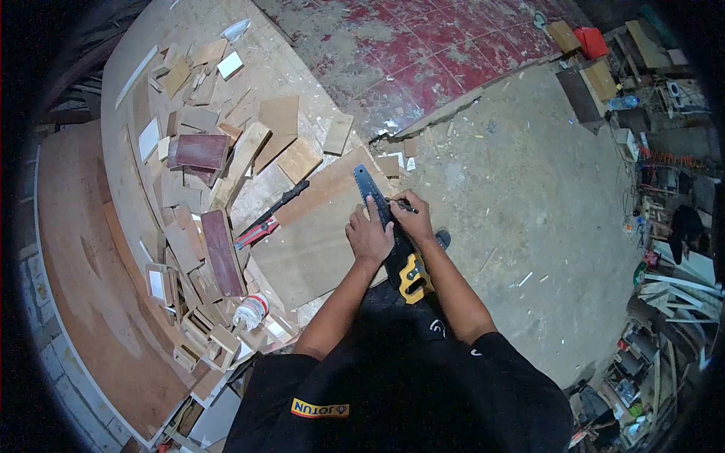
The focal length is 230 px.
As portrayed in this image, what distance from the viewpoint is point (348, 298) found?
45.7cm

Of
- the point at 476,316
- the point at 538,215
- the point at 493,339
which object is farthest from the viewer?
the point at 538,215

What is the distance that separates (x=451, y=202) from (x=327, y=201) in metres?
0.939

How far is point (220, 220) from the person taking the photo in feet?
1.889

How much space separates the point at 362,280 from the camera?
1.595 ft

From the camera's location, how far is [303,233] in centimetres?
62.0

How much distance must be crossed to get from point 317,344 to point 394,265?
0.326 m

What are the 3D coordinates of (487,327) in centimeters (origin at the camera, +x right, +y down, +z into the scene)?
(21.9, 18.2, 39.0)

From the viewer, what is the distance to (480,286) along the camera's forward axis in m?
1.482

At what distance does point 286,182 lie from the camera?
0.604 meters

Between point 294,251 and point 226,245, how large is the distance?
0.218m

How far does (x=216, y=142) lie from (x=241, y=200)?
199 millimetres

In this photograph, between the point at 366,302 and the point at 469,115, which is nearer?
the point at 366,302

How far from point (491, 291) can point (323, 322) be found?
143.9 cm

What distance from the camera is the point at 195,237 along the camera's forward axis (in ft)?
2.018

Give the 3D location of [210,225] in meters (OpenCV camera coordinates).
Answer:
(-0.496, -0.027, 0.572)

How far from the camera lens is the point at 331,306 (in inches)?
17.71

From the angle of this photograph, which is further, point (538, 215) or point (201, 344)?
point (538, 215)

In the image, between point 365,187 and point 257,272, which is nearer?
point 365,187

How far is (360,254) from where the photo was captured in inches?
21.39

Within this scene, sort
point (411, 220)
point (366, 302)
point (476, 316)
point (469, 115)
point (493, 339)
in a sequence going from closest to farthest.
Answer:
point (493, 339) < point (476, 316) < point (411, 220) < point (366, 302) < point (469, 115)

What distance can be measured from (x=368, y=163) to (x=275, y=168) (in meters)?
0.262

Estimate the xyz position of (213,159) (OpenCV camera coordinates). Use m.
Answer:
(-0.449, -0.207, 0.504)
